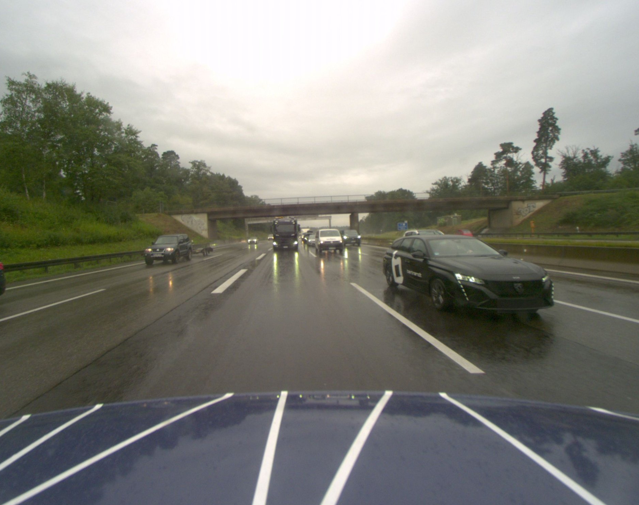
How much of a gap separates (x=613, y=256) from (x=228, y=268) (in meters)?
14.5

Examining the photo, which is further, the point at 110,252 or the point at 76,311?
the point at 110,252

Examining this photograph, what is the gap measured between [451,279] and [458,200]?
48.9 metres

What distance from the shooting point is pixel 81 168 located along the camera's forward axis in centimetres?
2534

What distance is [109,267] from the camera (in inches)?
691

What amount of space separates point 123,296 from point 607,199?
168 ft

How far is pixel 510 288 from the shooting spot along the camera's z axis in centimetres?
617

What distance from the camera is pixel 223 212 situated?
49.1 metres

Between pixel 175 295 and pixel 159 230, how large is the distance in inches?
1070

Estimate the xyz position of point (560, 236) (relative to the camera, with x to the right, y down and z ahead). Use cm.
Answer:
(2876, -210, 4093)

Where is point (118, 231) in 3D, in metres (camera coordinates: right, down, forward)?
(-17.14, -1.76, 24.42)

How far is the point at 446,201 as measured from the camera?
50.5m

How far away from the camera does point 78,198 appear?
2730 centimetres

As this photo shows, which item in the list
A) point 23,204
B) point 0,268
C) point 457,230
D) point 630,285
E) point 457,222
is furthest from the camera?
point 457,222

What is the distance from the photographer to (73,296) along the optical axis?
872 cm

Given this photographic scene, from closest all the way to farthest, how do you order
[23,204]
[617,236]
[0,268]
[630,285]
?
[0,268] < [630,285] < [23,204] < [617,236]

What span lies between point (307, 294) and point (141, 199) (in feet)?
219

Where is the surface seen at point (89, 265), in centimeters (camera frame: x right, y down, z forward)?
(-1343, 75, 1665)

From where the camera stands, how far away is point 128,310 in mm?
6926

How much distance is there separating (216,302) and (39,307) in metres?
4.62

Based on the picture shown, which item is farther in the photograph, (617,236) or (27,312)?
(617,236)

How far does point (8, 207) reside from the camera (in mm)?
16583

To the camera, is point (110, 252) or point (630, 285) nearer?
point (630, 285)
